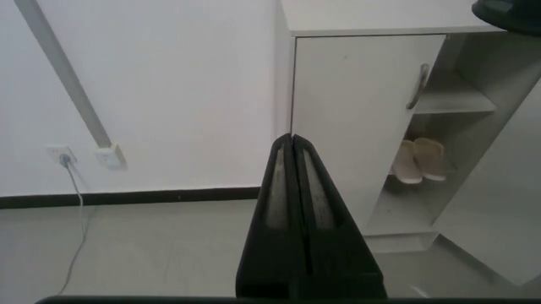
the point at (71,242) distance from viewpoint = 0.981 meters
the point at (257,97) observed depth = 0.791 meters
the point at (257,97) → the cabinet at (363,17) length = 0.411 meters
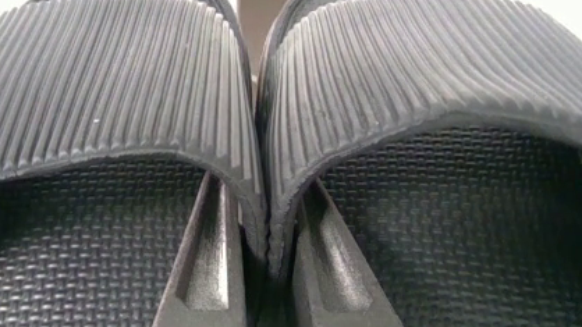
the point at (538,203) distance from viewpoint = 0.162 meters
the point at (499,187) observed depth = 0.164 meters
the point at (411,227) → the point at (499,187) length = 0.034 meters
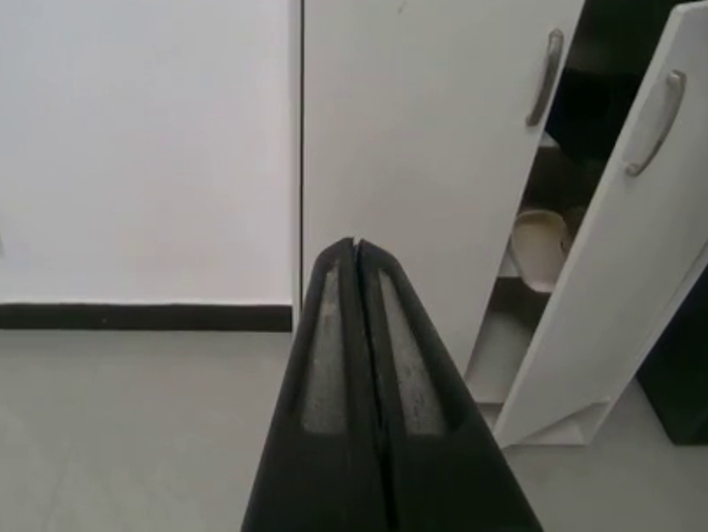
the beige slipper at (542,247) distance from viewpoint = 0.829 meters
the point at (121,205) observed depth = 0.919 meters
the point at (534,81) → the point at (91,182) length = 0.674 meters
